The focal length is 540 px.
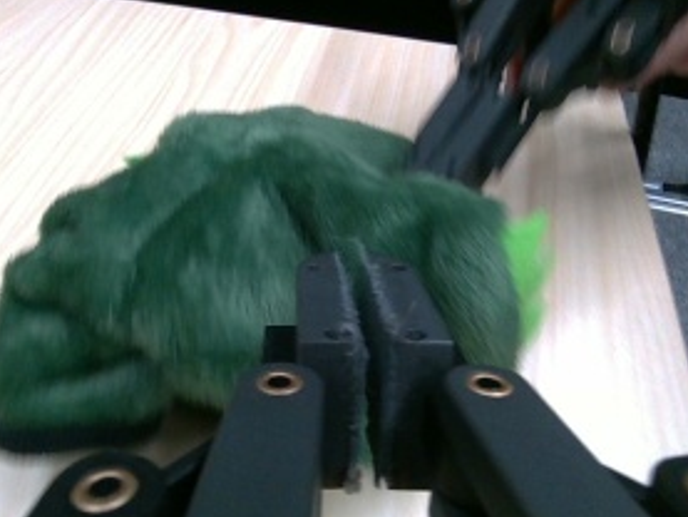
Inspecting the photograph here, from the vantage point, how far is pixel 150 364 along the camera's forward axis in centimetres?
15.1

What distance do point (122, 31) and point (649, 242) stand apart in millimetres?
341

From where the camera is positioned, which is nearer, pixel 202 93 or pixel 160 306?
pixel 160 306

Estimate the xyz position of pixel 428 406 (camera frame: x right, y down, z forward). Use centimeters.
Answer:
(1.1, 2.0, 7.4)

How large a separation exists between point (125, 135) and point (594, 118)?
0.27 metres

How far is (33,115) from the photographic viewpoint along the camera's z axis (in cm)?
28.9

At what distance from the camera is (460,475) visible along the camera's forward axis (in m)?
0.07

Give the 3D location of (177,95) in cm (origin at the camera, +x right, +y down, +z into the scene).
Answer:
(-9.9, -9.6, 31.3)

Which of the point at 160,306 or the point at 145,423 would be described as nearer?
the point at 160,306

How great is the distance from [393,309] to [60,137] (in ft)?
0.86

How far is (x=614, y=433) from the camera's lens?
19.8cm

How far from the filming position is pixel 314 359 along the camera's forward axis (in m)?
0.07

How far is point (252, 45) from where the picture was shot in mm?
355

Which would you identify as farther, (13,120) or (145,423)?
(13,120)

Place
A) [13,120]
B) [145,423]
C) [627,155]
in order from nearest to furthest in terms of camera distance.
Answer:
[145,423]
[13,120]
[627,155]

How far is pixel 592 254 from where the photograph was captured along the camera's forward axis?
25.5cm

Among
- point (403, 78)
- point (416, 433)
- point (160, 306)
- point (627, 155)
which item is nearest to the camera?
point (416, 433)

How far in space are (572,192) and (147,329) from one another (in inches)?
8.94

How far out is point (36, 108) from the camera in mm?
294

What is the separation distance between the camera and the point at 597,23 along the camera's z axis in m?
0.16

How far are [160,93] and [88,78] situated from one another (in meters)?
0.05

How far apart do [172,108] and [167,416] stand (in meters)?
0.19

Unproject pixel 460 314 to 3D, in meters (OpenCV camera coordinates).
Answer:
(0.022, 0.011, 0.106)
